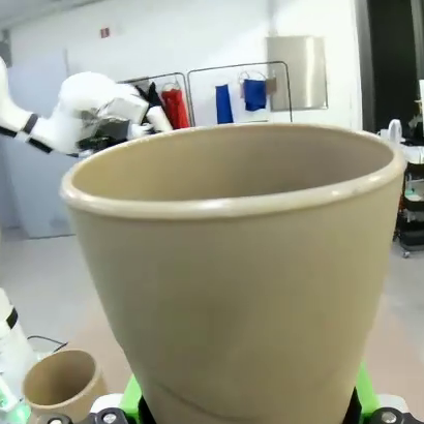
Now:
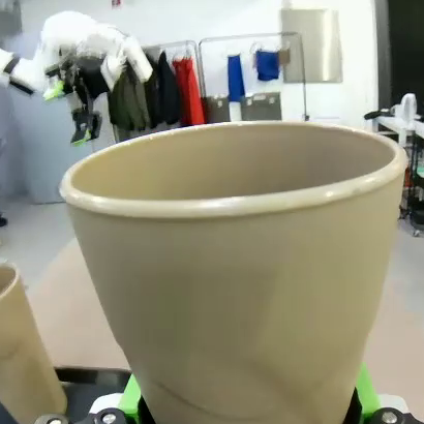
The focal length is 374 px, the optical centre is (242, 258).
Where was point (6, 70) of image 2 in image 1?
[26, 129]
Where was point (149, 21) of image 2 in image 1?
[136, 53]
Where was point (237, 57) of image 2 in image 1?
[224, 87]
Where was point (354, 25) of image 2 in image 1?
[337, 50]
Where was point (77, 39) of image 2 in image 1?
[98, 102]
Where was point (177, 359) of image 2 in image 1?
on the gripper
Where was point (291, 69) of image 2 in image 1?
[277, 98]
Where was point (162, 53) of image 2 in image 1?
[152, 85]
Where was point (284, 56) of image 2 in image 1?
[271, 85]
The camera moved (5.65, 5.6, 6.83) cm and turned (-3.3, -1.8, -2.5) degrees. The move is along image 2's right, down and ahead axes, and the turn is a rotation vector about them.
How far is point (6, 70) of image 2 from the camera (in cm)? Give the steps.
Same point in image 1: (26, 129)
Lens distortion: too large to triangulate
Estimated depth ≈ 57.2 cm
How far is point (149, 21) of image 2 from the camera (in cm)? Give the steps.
Same point in image 1: (136, 53)
Lens distortion: too large to triangulate
Estimated depth ≈ 319.0 cm
